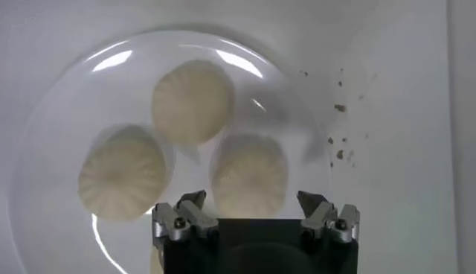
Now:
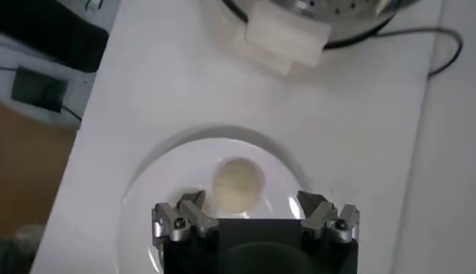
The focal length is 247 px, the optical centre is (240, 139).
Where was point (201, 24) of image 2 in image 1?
out of view
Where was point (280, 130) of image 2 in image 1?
[240, 13]
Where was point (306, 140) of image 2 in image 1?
[283, 19]
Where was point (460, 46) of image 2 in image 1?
out of view
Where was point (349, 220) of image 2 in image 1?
on the gripper
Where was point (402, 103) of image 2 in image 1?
out of view
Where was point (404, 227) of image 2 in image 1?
[459, 111]
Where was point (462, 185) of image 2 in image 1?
out of view
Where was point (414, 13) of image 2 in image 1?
out of view
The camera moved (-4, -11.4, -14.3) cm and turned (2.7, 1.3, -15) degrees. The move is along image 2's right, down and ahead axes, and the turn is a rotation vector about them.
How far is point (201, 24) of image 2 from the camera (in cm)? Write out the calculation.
Same point in image 1: out of view, so can't triangulate
Estimated depth ~ 42.8 cm
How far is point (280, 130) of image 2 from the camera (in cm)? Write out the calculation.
Same point in image 1: (240, 13)
Lens distortion: small
Corrected for the turn = (240, 13) rotated by (-2.7, -1.3, 15) degrees = (265, 31)
Shift in y = 31 - 130 = -99 px
Pixels from centre = 31 - 139 = -108 px
Depth = (focal length * move down - pixels from centre * move ahead) / shift = (247 * (-11.4) - (-108) * (-14.3)) / (-99) = (-2815.8 - 1544.4) / (-99) = -4360.2 / (-99) = 44.0 cm
